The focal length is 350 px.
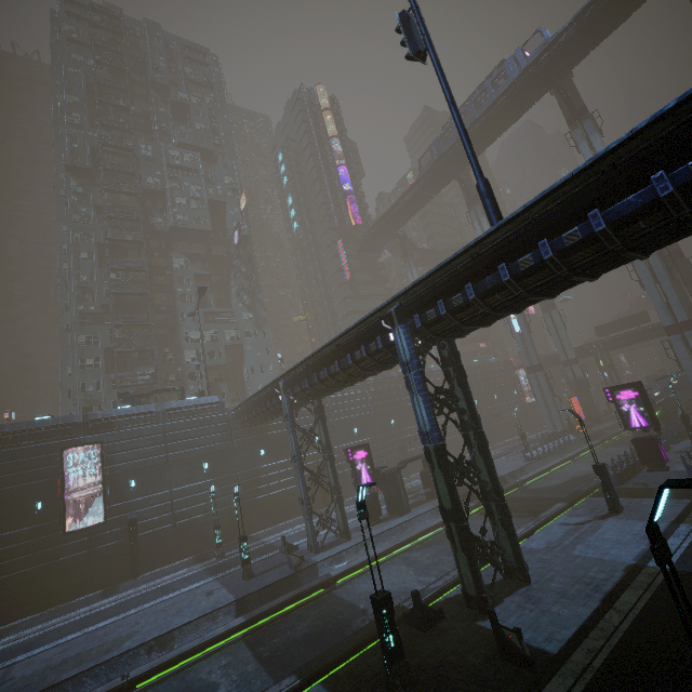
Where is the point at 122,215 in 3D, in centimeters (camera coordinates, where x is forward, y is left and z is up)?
(4859, 3136, 1830)

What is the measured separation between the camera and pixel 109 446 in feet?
98.4

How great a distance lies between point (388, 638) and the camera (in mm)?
10078

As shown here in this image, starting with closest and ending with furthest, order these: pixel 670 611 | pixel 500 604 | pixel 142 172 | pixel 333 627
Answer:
1. pixel 670 611
2. pixel 500 604
3. pixel 333 627
4. pixel 142 172

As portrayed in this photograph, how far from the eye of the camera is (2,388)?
62.0m

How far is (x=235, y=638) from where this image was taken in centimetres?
1666

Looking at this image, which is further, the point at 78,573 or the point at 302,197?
the point at 302,197

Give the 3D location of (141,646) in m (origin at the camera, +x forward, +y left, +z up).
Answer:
(16.38, 9.70, -14.20)

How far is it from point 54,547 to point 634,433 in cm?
5111

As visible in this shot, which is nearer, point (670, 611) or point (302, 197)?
point (670, 611)

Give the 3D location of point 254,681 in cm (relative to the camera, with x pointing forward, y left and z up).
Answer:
(1348, 356, -1308)

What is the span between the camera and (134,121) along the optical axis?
5700cm

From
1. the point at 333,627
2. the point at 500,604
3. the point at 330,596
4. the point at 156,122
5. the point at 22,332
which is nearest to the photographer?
the point at 500,604

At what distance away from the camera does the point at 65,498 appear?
88.9 ft

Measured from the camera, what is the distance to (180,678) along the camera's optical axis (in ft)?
48.7

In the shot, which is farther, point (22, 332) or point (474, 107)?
point (22, 332)

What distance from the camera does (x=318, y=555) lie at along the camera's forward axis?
22922 millimetres

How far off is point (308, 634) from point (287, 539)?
13566 mm

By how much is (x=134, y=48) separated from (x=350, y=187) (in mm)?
44898

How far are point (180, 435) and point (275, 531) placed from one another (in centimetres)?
1279

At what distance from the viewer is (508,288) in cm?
1141

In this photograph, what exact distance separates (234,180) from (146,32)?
31531 mm

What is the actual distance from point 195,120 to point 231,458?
60.0 m
